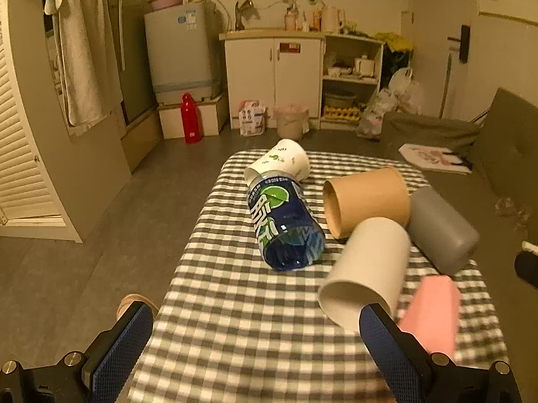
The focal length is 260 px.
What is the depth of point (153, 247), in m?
1.028
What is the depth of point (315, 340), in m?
0.217
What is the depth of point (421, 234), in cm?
26.5
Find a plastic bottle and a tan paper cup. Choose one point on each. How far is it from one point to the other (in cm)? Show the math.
Plastic bottle: at (291, 241), depth ≈ 24.8 cm
Tan paper cup: at (375, 193), depth ≈ 26.3 cm
Gap in the image plane ≈ 11.1 cm
Depth gap = 26.3 − 24.8 = 1.5 cm
Distance = √(gap in the image plane² + depth gap²) = √(11.1² + 1.5²) = 11.2 cm
